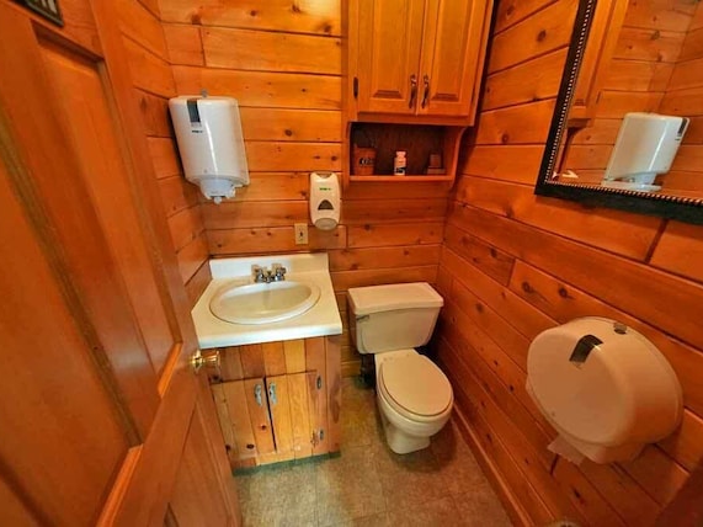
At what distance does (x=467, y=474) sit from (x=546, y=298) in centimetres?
97

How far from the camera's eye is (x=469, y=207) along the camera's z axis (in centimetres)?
137

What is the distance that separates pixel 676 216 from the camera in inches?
23.8

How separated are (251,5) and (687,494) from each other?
1697mm

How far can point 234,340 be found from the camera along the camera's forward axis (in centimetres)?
103

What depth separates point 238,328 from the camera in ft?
3.49

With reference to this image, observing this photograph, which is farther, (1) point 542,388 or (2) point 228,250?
(2) point 228,250

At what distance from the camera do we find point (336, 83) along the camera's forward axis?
1.26 meters

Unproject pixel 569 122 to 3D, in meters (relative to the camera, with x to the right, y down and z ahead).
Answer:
(0.67, -0.43, 0.85)

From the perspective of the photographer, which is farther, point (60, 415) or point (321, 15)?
point (321, 15)

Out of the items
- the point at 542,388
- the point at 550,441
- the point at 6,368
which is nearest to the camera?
the point at 6,368

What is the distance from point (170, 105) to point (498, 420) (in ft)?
6.07

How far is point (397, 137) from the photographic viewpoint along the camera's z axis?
141cm

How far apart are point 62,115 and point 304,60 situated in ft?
3.53

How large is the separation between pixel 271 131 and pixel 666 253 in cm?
138

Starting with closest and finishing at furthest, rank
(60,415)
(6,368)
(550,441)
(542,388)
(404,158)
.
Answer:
(6,368) → (60,415) → (542,388) → (550,441) → (404,158)

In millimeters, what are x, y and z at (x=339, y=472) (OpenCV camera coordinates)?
(-55, 988, 1345)

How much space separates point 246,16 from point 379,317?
1.40 m

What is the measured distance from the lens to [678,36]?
24.2 inches

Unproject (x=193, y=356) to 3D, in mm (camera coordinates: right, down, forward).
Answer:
(-419, 248, 770)

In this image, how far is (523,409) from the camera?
1104 millimetres

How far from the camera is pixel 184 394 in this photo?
0.68m
